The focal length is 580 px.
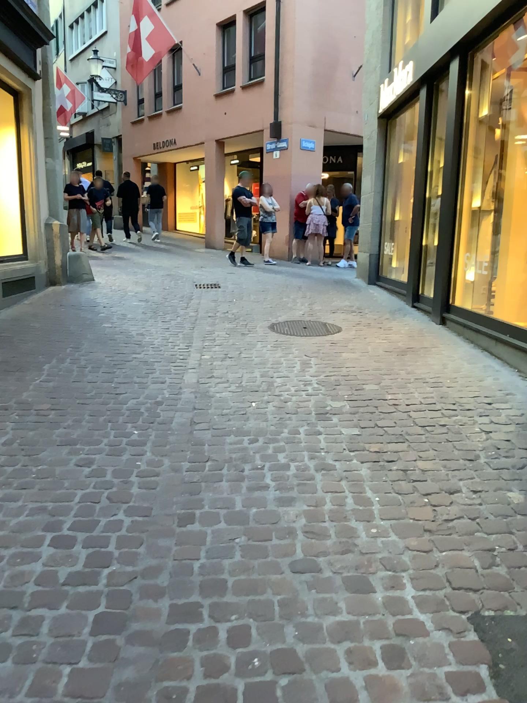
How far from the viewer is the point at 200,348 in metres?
4.81

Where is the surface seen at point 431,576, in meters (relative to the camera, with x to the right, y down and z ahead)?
(0.56, 0.78, 1.95)

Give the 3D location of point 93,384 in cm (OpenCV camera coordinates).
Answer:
(-111, 27, 385)

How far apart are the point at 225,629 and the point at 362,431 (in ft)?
5.40

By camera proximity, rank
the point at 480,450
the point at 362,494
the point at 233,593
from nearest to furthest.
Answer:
the point at 233,593 < the point at 362,494 < the point at 480,450

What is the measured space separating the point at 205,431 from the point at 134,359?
1.48 m

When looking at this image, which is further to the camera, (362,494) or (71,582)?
(362,494)

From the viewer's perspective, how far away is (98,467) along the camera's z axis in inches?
106

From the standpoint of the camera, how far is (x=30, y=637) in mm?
1662

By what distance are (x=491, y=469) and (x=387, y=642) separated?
131cm

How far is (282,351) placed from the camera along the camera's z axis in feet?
15.5

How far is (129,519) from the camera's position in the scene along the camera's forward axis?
2281 mm

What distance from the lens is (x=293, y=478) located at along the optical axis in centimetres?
266

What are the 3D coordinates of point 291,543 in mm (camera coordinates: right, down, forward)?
(104, 730, 2135)

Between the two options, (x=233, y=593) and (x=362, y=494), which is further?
(x=362, y=494)

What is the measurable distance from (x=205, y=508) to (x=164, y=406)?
121 centimetres

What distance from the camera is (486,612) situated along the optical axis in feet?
5.88

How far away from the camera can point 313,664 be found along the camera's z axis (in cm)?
158

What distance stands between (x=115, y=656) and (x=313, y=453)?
1.50 metres

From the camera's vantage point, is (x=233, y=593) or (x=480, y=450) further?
(x=480, y=450)

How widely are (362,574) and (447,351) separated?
10.1 feet

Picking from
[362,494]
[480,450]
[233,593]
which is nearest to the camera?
[233,593]

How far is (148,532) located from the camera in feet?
7.20
